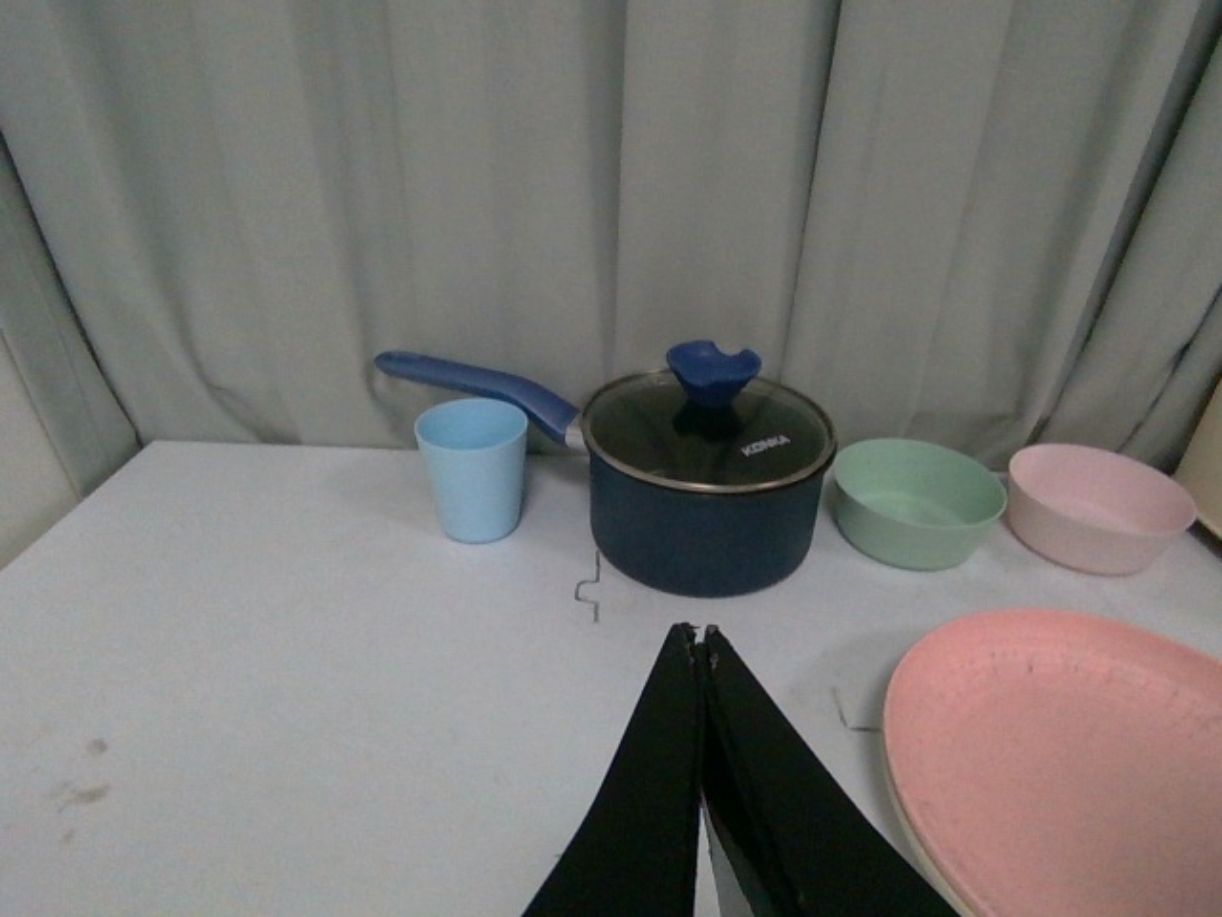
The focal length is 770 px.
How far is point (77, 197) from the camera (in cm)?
51.9
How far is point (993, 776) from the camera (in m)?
0.380
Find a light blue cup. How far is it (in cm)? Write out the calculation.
Position in the image: (485, 507)
Edges: (470, 398), (470, 541)
Size in the image = 541 - 398 = 143 px
Physical size ~ 10.5 cm
Distance from the camera = focal length * physical size / size in the image = 770 * 10.5 / 143 = 56.5 cm
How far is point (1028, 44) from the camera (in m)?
0.458
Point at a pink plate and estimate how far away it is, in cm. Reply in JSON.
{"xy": [1054, 736], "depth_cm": 40.1}
